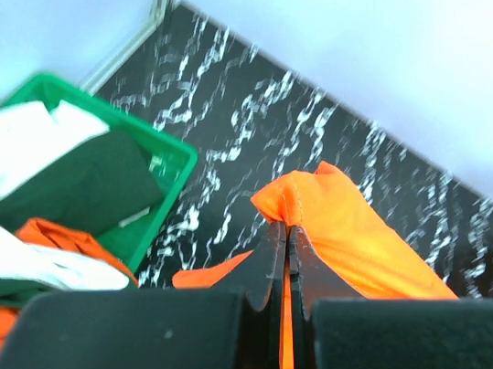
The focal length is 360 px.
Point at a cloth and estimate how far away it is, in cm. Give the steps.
Location: (101, 183)
Endpoints: (56, 160), (96, 234)
Span in pixels = sqrt((96 - 56)^2 + (234 - 160)^2) = 84 px
Real span ≈ 11.0 cm
Depth = focal length * real span / span in pixels = 360 * 11.0 / 84 = 47.1 cm
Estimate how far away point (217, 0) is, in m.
0.701
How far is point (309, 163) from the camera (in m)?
0.711
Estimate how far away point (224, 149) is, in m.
0.640
